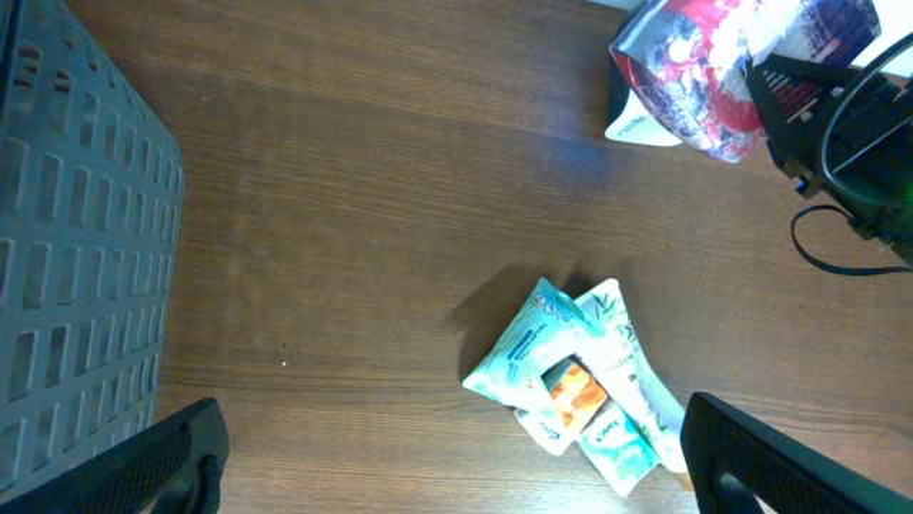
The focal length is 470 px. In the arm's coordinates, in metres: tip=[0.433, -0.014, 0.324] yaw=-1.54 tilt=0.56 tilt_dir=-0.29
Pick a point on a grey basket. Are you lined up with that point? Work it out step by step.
Grey basket: at (90, 154)
Going straight down, the gripper lands at: (386, 321)
Gap right in the picture ≈ -0.151 m
Gap up in the picture ≈ 0.092 m
Picture right, in the arm's axes = (cos(yaw), sin(yaw)) = (cos(-1.54), sin(-1.54)) = (0.031, -1.000)
Picture up, in the arm's axes = (-sin(yaw), cos(yaw)) = (1.000, 0.031)
Move = gap right · picture right + gap up · picture up = -0.151 · (0.031, -1.000) + 0.092 · (1.000, 0.031) = (0.087, 0.154) m
Target = tip + move = (0.433, -0.014) + (0.087, 0.154) = (0.520, 0.140) m
Distance to move = √(0.087² + 0.154²) = 0.177 m
Lined up (within 0.02 m)? 0.177 ≥ 0.02, so no
